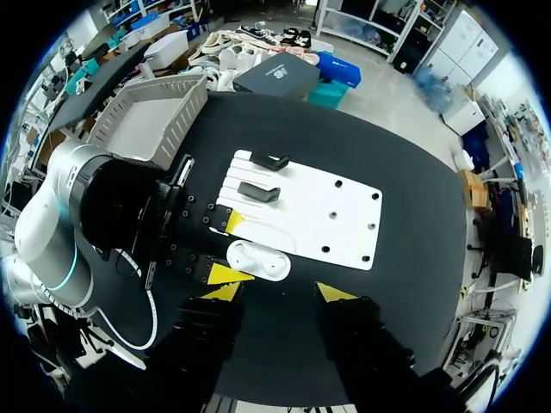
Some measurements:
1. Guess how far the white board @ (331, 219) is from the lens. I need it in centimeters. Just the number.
30.7
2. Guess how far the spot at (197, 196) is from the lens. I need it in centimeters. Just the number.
31.3
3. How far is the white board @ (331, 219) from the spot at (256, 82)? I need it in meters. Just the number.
0.575
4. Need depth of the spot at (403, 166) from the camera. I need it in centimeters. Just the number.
34.9
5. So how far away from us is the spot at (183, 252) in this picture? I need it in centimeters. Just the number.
13.5
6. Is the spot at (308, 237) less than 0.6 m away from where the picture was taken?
yes
